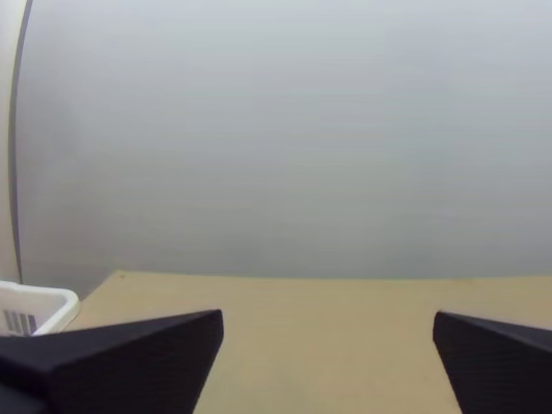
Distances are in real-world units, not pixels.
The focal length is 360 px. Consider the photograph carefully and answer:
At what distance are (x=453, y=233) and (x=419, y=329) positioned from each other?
0.43 meters

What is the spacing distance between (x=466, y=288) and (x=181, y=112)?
568 mm

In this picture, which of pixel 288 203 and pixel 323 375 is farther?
pixel 288 203

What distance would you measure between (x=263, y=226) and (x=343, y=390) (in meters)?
0.46

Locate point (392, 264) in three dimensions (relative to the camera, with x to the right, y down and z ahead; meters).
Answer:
(0.239, 0.117, 0.701)

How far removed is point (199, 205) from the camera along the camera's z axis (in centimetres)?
67.9

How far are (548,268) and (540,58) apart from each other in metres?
0.53

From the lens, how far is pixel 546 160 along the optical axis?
652mm

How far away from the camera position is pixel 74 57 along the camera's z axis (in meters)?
0.62

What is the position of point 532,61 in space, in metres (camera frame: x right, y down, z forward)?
(0.560, -0.344, 0.605)

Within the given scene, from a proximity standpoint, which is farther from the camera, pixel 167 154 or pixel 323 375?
pixel 167 154

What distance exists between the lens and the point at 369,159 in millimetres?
661

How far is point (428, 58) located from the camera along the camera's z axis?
61.8 centimetres

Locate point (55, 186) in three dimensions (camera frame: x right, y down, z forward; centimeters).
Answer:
(-48.6, -5.2, 67.7)

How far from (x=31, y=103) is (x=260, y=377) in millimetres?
759

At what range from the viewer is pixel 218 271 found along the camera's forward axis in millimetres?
704

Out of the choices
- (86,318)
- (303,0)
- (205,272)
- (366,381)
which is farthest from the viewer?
(205,272)

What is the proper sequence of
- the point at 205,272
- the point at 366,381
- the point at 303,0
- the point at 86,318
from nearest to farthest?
the point at 366,381 → the point at 86,318 → the point at 303,0 → the point at 205,272

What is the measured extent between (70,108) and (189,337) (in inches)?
29.09

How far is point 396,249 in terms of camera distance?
0.69 m

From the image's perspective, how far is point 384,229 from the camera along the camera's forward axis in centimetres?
68.7

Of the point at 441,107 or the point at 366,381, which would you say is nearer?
the point at 366,381

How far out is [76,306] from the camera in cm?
34.6
